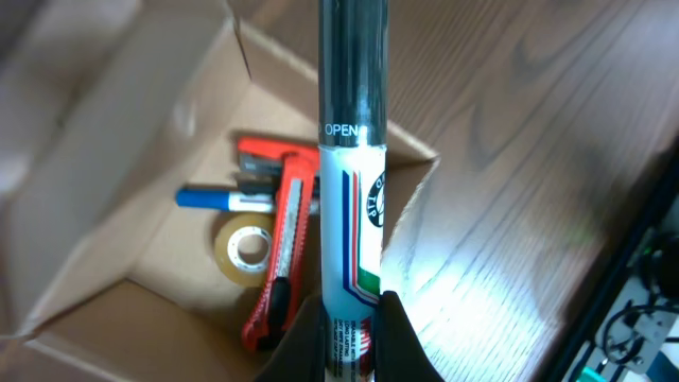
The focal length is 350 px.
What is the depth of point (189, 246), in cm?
27.3
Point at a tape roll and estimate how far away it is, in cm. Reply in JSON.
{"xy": [250, 224], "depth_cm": 26.6}
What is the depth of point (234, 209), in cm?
26.7
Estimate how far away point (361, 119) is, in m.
0.07
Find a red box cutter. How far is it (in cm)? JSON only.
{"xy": [274, 312], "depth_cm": 25.8}
